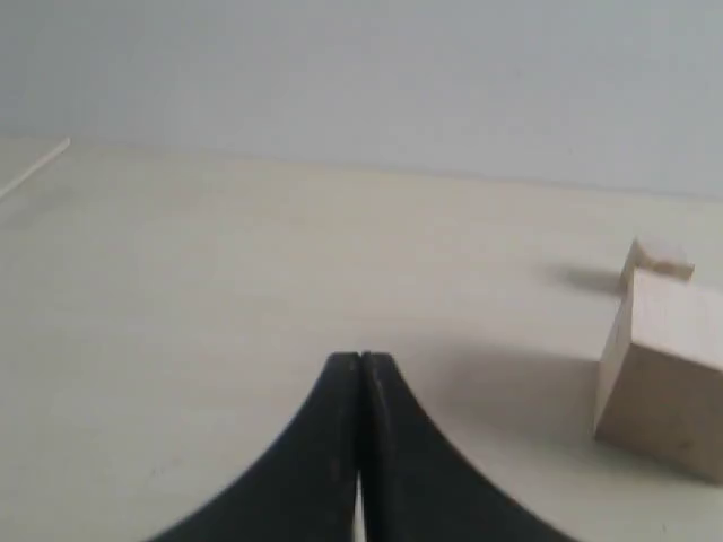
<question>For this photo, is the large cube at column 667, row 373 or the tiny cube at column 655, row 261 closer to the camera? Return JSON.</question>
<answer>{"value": "large cube"}</answer>
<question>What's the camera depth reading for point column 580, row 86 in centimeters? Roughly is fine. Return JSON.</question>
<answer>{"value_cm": 63}</answer>
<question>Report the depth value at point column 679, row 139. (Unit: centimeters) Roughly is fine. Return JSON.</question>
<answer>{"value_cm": 65}</answer>
